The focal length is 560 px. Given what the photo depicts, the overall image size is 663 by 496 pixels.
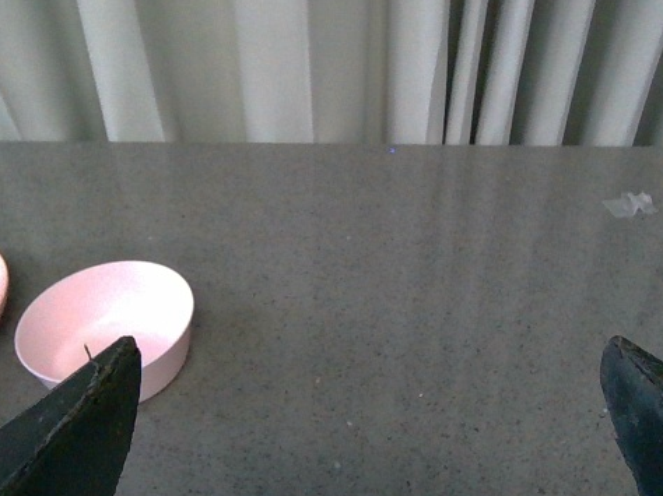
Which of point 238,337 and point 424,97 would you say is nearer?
point 238,337

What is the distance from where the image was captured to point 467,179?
649 mm

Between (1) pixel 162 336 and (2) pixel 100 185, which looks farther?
(2) pixel 100 185

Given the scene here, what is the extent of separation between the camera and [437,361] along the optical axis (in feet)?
1.351

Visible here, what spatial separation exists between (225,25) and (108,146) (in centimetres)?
22.8

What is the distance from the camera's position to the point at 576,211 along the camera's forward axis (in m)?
0.586

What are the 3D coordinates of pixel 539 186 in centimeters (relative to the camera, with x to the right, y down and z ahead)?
(23.7, -7.0, 63.4)

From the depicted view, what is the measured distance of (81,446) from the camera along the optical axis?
0.079m

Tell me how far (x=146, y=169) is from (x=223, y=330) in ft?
1.033

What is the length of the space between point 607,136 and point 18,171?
0.734 m

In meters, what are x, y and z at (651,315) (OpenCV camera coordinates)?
(0.259, 0.054, 0.453)

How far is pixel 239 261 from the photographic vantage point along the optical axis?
51.2 cm

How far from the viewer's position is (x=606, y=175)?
65.7 cm

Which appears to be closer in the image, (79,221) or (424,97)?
(79,221)

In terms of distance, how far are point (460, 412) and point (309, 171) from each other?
0.374m

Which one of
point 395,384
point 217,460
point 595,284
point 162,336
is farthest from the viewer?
point 595,284

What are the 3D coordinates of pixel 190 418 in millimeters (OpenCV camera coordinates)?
(-93, 112, 369)

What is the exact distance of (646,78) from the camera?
2.082 feet

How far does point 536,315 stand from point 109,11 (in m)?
0.569

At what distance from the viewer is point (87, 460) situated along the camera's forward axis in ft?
0.266

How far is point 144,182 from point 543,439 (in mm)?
497

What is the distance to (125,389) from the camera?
0.092 meters

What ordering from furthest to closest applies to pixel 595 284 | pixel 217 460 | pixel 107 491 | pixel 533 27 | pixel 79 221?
pixel 533 27
pixel 79 221
pixel 595 284
pixel 217 460
pixel 107 491
